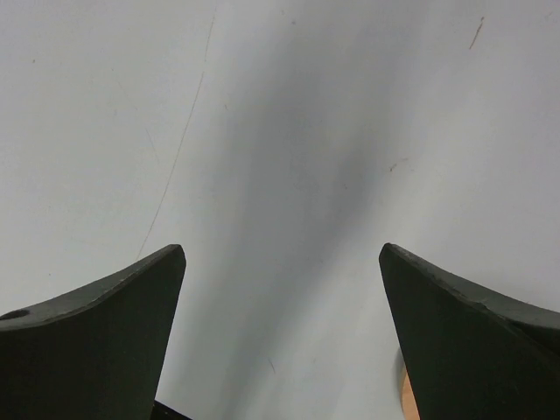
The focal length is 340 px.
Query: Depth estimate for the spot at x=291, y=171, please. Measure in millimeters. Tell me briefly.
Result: Looking through the camera, the spot at x=291, y=171 is about 282 millimeters away.
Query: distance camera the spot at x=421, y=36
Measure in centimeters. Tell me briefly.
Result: In camera coordinates, the spot at x=421, y=36 has a depth of 26.4 centimeters.
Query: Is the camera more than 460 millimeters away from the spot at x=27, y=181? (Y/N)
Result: N
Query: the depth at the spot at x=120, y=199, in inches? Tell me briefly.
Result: Relative to the camera, the spot at x=120, y=199 sits at a depth of 11.9 inches.
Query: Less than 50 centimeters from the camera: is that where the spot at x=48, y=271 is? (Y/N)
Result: Y
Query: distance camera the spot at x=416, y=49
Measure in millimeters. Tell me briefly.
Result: The spot at x=416, y=49 sits 265 millimeters from the camera.
